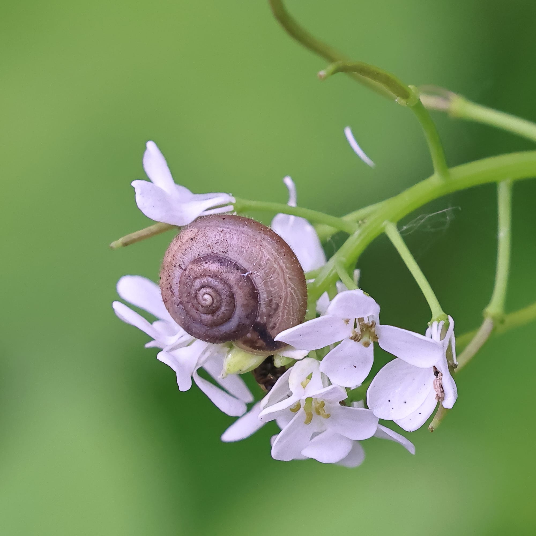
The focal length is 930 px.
Input: How far from the camera would you say the flower cluster is?
Output: 2.8 inches
Input: Quick one: depth of the green stem at x=502, y=252?
Output: 3.0 inches
Input: Give me the depth of the snail shell at x=233, y=283.
Output: 2.6 inches
Input: Q: distance between the spot at x=468, y=179 and the flower cluster at x=308, y=354?
Output: 0.8 inches
Input: How far is the spot at x=468, y=179 from where the picture was taken?
Output: 3.0 inches
Input: Where along the depth axis is the spot at x=355, y=348, counting from the camera?
Output: 2.6 inches
Input: Determine whether the spot at x=407, y=413 is positioned at a distance of less than 4 inches from the camera. Yes or no?
Output: yes
